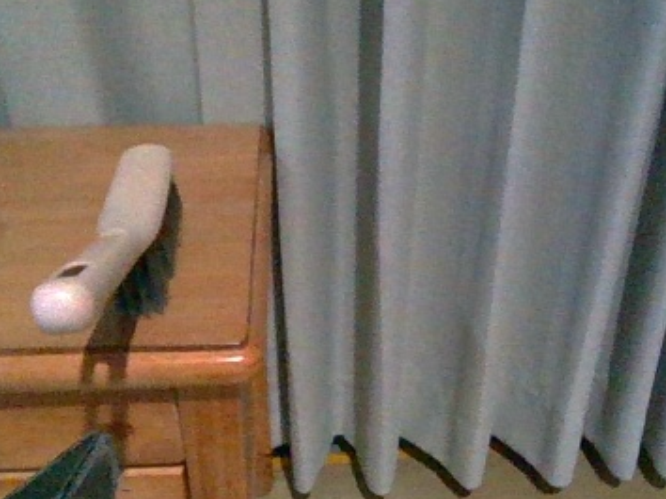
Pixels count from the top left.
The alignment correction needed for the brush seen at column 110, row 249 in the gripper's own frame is 14.1 centimeters left and 11.2 centimeters down.
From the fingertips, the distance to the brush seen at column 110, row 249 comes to 33.8 centimeters.
